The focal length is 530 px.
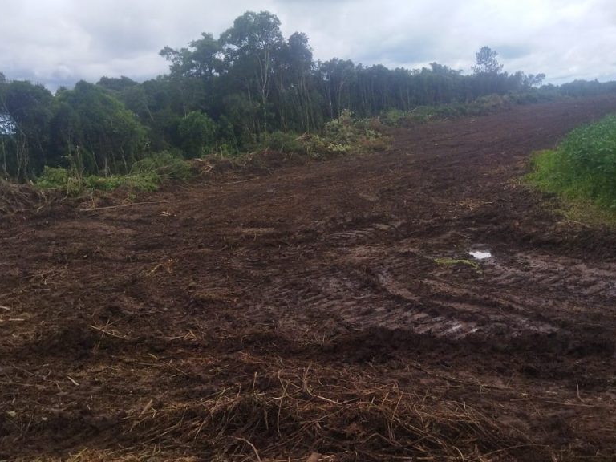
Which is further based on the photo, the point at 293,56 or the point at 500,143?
the point at 293,56

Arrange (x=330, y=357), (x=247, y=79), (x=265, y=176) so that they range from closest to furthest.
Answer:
(x=330, y=357)
(x=265, y=176)
(x=247, y=79)

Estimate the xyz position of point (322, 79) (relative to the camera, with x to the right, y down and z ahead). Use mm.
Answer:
(1048, -10449, 36730)

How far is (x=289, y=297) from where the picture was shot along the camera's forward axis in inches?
237

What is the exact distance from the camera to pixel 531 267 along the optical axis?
636 cm

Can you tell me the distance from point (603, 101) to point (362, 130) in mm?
31872

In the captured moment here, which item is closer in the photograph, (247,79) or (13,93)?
(13,93)

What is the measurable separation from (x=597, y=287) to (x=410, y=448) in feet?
11.4

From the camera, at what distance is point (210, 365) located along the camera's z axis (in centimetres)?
451

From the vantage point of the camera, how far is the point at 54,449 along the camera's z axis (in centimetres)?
365

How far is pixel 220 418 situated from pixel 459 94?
186 feet

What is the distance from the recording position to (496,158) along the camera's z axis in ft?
52.5

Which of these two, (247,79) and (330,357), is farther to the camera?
(247,79)

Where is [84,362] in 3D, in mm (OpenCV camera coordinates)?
(-1966, 1165, 4838)

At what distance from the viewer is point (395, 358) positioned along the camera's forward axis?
14.5ft

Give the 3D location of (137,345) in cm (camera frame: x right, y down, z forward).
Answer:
(-158, 107, 508)

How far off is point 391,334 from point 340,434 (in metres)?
1.58

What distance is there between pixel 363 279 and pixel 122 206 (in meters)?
7.86

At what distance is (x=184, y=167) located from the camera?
16.0 m

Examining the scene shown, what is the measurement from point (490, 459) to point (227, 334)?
2811mm

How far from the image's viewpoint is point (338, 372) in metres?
4.19

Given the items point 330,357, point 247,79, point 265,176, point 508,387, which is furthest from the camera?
point 247,79

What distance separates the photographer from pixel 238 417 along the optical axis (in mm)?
3665
